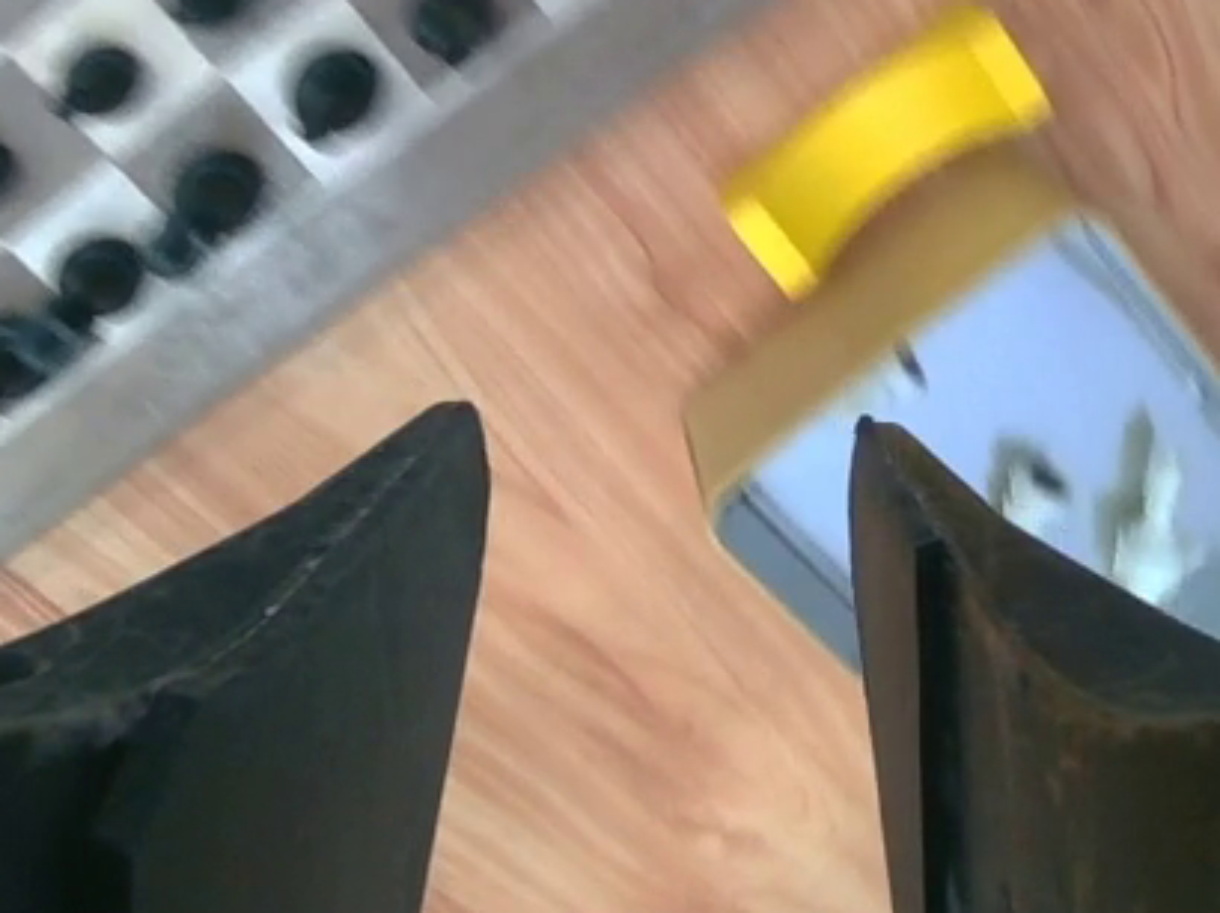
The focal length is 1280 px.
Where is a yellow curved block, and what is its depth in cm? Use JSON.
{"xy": [950, 96], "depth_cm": 29.6}
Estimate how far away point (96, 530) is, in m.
0.328
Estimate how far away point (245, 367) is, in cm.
29.1
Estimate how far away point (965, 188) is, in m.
0.305
